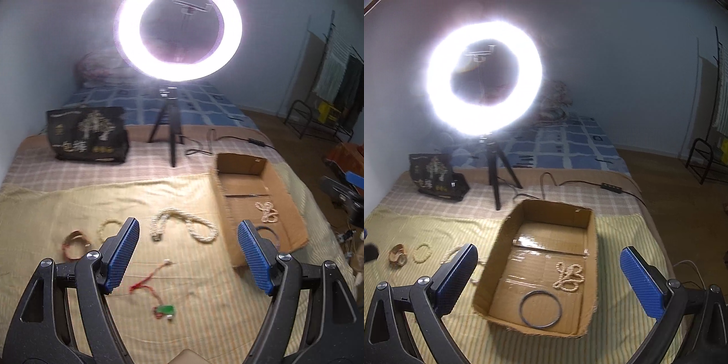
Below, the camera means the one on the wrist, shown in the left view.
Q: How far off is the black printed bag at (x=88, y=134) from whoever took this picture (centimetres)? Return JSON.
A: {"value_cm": 37.8}
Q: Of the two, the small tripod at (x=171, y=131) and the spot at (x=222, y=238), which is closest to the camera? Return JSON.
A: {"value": "spot at (x=222, y=238)"}
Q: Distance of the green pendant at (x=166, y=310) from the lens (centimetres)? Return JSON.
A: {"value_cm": 22.1}
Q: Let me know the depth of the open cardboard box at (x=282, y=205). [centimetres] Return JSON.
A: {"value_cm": 36.8}
